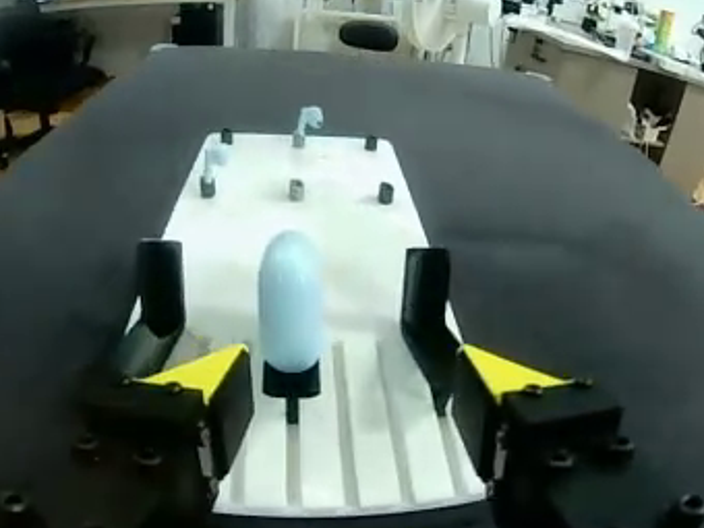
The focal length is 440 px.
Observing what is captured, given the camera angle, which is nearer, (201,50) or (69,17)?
(201,50)

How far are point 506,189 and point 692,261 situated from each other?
0.572 feet

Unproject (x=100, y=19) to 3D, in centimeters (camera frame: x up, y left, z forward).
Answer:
(127.4, 140.4, 181.8)

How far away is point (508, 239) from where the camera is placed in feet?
0.911

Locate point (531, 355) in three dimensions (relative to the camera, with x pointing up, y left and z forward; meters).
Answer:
(-0.048, -0.087, 0.200)

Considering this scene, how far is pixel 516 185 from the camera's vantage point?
0.341 m

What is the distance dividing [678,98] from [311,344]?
6.813ft

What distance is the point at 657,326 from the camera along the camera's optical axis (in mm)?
218

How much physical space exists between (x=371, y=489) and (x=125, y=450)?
0.096 m

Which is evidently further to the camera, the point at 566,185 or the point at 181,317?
the point at 566,185

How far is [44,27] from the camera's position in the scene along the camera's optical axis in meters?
1.339

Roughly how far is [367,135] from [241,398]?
32.5cm

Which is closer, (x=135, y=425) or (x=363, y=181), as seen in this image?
(x=135, y=425)

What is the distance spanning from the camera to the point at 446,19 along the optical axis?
3.595 ft

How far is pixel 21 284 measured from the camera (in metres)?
0.195

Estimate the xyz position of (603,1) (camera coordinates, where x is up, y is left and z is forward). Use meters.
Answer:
(1.434, -1.471, 1.851)

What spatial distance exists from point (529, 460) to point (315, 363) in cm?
9.9

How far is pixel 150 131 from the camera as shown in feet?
1.172

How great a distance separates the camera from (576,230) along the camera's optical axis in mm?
296

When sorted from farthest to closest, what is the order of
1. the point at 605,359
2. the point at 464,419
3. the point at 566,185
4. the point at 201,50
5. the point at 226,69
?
the point at 201,50, the point at 226,69, the point at 566,185, the point at 605,359, the point at 464,419

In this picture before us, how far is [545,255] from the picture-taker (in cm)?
26.8

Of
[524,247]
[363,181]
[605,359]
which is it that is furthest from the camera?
[363,181]

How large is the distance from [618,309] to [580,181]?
176mm
